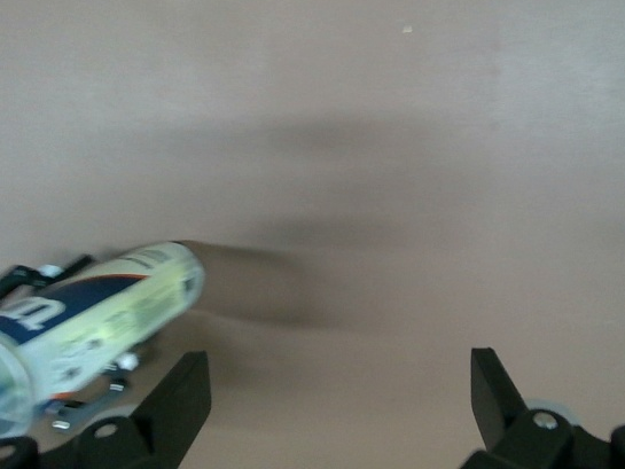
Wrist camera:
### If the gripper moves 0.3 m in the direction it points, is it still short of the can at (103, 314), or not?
nope

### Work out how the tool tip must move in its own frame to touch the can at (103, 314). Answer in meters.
It's 0.184 m left, 0.046 m down and 0.158 m forward.

